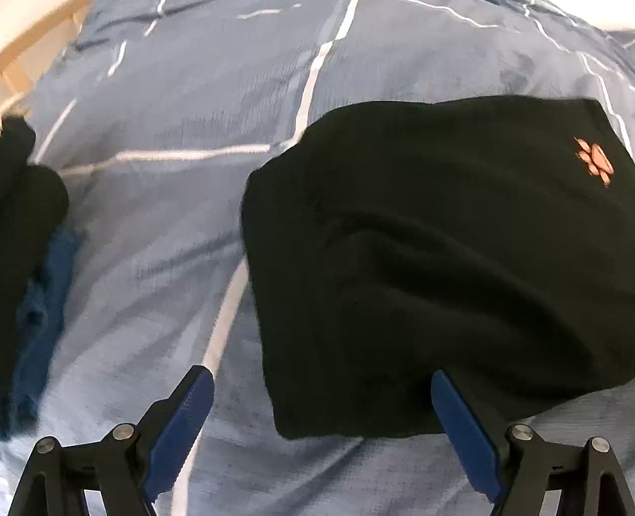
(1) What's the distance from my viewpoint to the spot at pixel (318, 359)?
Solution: 11.4 centimeters.
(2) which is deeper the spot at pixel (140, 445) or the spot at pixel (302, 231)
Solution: The farther one is the spot at pixel (302, 231).
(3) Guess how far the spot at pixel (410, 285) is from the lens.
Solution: Estimated at 12.0 centimeters.
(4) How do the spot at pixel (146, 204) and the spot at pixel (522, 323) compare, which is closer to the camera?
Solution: It looks like the spot at pixel (522, 323) is nearer.
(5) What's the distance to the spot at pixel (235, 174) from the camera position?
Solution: Estimated at 18.0 centimeters.
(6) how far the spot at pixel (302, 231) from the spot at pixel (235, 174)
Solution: Roughly 7.8 centimeters.
